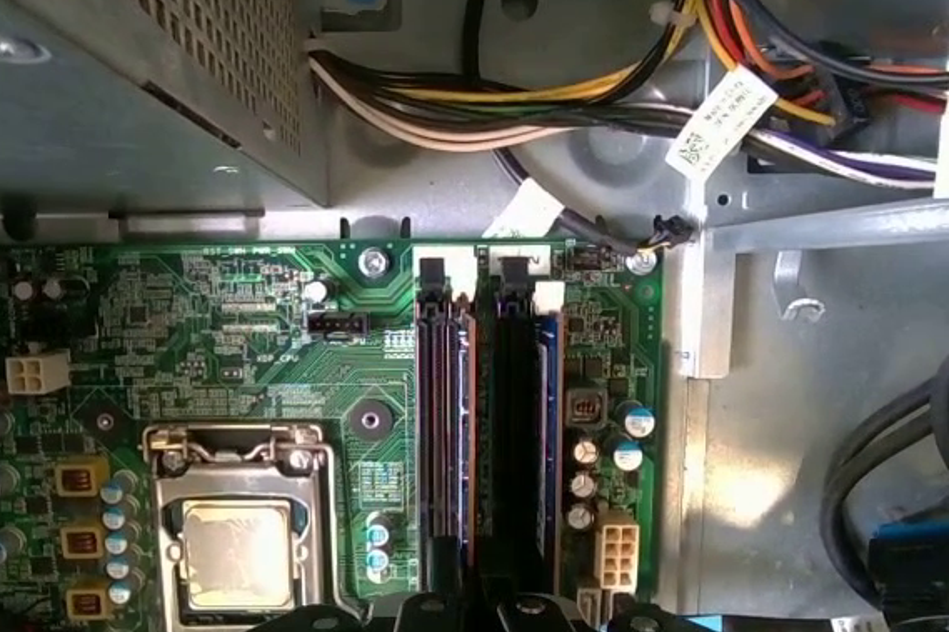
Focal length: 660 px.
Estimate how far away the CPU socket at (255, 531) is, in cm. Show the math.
Actual size ≈ 4.9 cm
Opposite edges: (158, 538), (332, 527)
Apparent size = sqrt((332 - 158)^2 + (538 - 527)^2) = 174 px
Distance = focal length * actual size / apparent size = 660 * 4.9 / 174 = 18.6 cm
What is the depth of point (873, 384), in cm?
19.9
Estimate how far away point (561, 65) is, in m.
0.180
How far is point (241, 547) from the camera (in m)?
0.184
